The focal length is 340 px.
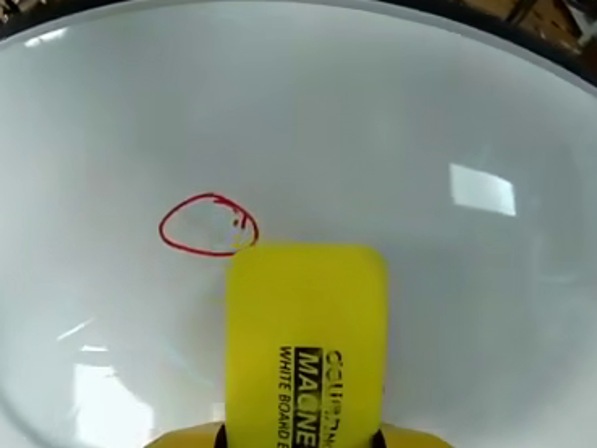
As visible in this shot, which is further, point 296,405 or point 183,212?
point 183,212

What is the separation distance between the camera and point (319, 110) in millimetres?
158

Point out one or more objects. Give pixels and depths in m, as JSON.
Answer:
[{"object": "eraser", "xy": [306, 372], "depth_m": 0.085}]

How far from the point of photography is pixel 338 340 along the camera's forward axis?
8.9cm

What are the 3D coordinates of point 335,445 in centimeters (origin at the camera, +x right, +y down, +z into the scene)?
(1.0, 6.0, 7.9)

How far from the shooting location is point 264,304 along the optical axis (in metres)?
0.091

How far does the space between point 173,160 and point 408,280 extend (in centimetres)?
11.5

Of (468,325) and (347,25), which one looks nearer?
(468,325)

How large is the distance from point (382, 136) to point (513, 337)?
11.4cm

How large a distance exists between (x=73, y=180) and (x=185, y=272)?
0.260 feet

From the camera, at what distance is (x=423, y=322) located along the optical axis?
132 millimetres

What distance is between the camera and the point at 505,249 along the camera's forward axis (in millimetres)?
144

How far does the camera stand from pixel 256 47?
16.9 centimetres

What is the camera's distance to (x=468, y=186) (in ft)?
0.497

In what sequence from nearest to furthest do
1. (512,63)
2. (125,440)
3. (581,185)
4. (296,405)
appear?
(296,405), (125,440), (581,185), (512,63)

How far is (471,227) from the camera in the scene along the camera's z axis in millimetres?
145

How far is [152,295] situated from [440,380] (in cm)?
12.7

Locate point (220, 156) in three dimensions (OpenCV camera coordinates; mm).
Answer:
(-34, -31, 148)
